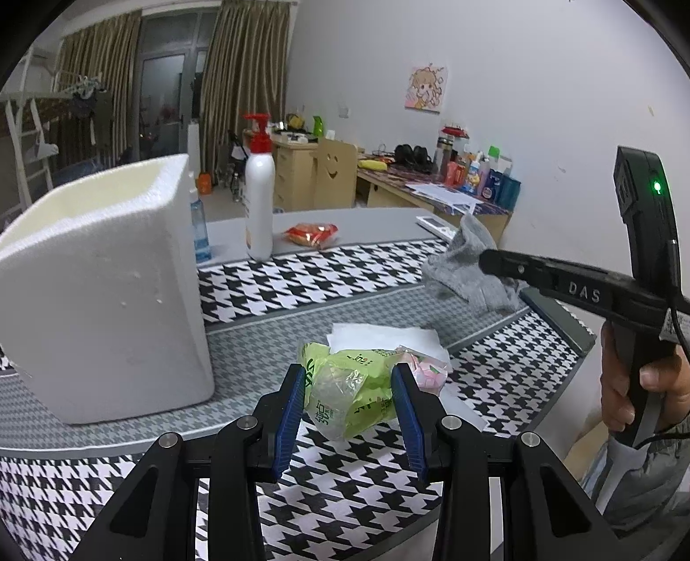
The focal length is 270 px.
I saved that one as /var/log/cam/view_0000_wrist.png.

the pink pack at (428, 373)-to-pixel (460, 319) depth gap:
20.1 centimetres
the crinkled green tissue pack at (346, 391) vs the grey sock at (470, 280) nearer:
The crinkled green tissue pack
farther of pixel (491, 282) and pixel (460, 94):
Pixel (460, 94)
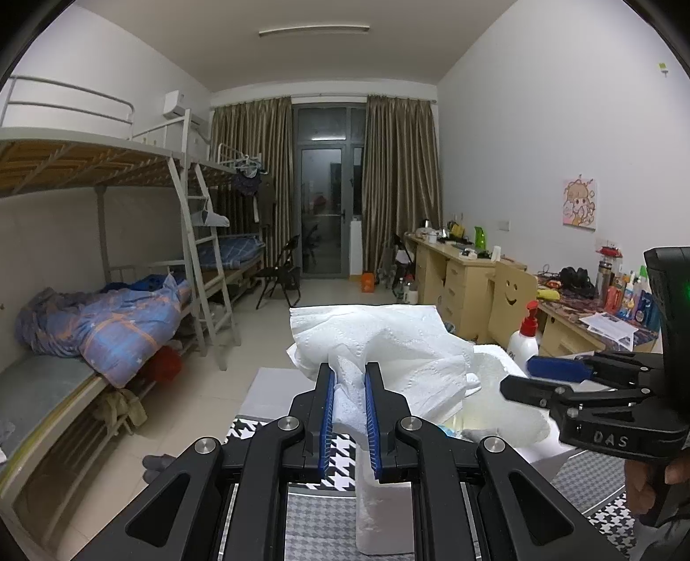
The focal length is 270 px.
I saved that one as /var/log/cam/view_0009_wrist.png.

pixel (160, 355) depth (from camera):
137.6 centimetres
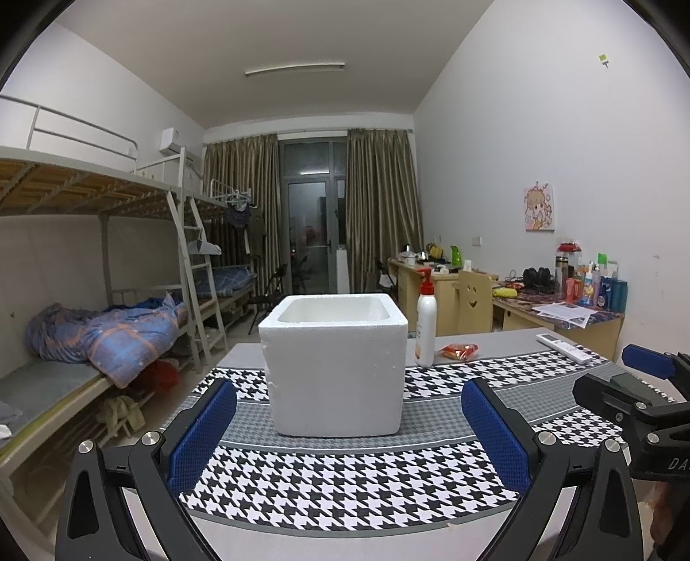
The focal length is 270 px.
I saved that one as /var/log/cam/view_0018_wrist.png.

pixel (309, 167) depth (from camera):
404.2 centimetres
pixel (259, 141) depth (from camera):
375.1 centimetres
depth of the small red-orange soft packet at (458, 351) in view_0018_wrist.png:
54.3 centimetres
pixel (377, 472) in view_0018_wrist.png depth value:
25.4 centimetres
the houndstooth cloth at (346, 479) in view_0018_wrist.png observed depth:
24.4 centimetres
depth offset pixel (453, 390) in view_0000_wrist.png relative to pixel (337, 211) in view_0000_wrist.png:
-34.5 centimetres
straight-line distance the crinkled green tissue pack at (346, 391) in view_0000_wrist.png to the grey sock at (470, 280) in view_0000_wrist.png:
13.8 centimetres
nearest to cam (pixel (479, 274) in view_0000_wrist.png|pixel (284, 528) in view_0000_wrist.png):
Pixel (284, 528) in view_0000_wrist.png
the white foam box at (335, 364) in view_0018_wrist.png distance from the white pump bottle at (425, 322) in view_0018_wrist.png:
26.6 centimetres
